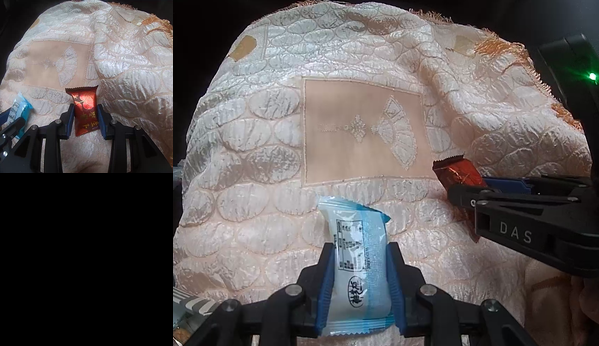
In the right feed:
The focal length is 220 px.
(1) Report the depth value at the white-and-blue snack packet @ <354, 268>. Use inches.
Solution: Depth: 4 in.
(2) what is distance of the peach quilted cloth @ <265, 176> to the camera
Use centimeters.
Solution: Roughly 15 cm.
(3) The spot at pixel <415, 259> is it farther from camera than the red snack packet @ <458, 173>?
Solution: Nope.
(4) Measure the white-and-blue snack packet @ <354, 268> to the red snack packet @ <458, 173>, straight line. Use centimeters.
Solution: Around 12 cm, point to point.
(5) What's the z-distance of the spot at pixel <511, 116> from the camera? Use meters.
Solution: Looks like 0.17 m.
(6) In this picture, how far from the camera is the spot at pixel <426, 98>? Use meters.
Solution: Depth: 0.24 m.
